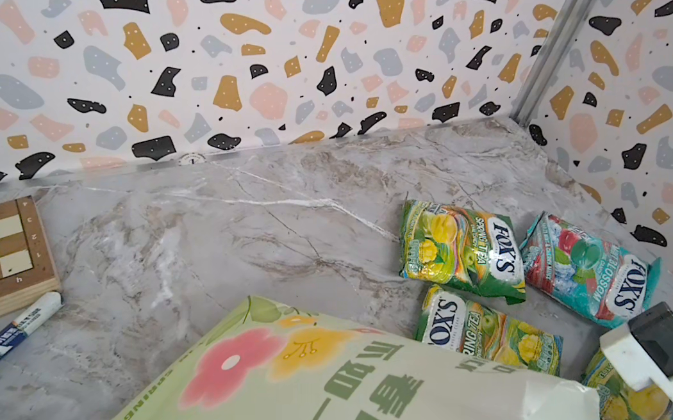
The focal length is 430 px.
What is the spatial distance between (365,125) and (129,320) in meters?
0.46

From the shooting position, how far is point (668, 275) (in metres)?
0.61

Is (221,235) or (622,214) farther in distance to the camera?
(622,214)

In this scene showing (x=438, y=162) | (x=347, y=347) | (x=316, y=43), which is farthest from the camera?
(x=438, y=162)

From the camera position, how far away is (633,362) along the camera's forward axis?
269 mm

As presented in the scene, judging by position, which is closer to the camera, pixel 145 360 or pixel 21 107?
pixel 145 360

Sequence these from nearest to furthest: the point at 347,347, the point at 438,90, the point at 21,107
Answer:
the point at 347,347, the point at 21,107, the point at 438,90

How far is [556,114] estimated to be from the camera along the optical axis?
80.9 centimetres

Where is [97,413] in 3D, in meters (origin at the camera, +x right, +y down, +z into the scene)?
(-0.210, 0.167, 0.363)

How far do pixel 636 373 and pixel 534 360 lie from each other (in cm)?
19.6

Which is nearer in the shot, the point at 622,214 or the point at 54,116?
the point at 54,116

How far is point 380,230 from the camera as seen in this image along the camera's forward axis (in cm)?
56.9

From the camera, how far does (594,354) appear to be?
0.50m

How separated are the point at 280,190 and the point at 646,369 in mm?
426

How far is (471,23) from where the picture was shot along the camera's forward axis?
2.227 feet

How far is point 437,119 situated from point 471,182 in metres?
0.17

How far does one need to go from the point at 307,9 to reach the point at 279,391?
48.5cm

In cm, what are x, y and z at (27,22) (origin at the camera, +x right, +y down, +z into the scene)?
(-32.7, -18.5, 43.3)

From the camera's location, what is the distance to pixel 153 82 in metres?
0.53

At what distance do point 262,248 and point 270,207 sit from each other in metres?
0.07

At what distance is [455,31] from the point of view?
676 mm

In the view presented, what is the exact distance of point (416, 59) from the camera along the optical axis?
2.242 feet

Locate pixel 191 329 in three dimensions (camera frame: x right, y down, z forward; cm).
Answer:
(-14.8, 11.4, 42.9)
